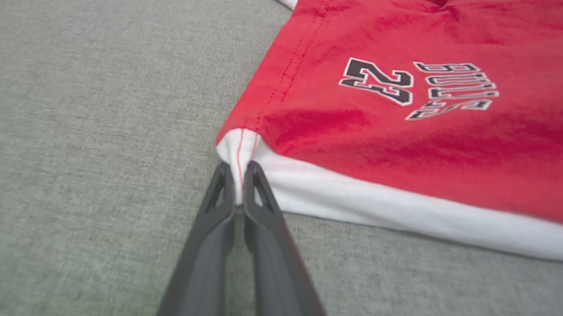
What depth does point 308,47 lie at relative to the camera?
0.496 feet

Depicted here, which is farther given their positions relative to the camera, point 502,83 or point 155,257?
point 502,83

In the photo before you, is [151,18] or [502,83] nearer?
[502,83]

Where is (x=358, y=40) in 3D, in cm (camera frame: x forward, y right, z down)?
(16.3, 4.3, -6.6)

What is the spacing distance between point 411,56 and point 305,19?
0.210ft

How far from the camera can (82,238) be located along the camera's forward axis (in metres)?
0.086

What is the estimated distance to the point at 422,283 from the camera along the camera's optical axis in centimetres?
9.8

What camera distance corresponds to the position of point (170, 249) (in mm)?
89

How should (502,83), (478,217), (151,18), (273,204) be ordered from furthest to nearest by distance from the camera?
(151,18), (502,83), (478,217), (273,204)

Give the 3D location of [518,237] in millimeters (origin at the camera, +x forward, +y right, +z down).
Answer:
(107, 83, 28)

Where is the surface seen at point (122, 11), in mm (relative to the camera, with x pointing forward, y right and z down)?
(176, -107, -100)

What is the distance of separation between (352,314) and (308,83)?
9.4 centimetres

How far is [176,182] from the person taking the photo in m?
0.103

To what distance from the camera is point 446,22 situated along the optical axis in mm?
185

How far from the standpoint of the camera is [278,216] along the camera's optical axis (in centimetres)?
7.7

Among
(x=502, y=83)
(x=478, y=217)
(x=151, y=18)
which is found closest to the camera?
(x=478, y=217)

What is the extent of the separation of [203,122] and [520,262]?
5.19 inches

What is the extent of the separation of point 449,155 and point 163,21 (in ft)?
0.577

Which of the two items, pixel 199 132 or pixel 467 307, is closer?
pixel 467 307

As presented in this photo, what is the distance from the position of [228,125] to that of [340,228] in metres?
0.055

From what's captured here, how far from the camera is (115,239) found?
8.8 centimetres

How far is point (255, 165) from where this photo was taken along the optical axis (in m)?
0.095

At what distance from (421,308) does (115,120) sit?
134mm
